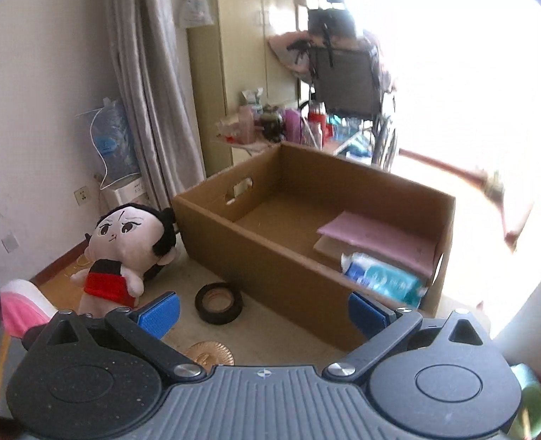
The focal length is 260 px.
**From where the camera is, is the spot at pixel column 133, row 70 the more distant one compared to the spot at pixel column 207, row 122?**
No.

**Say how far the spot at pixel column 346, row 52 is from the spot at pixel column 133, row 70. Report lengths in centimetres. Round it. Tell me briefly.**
Straight line: 97 centimeters.

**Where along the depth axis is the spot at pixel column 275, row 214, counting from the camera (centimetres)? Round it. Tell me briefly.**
About 53 centimeters.

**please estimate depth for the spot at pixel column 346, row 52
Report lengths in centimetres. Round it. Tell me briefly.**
Somewhere near 106 centimeters.

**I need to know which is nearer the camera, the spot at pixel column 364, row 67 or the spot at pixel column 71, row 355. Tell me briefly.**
It looks like the spot at pixel column 71, row 355 is nearer.

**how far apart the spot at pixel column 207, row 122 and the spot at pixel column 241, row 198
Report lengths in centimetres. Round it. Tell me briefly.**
106 centimeters or so.

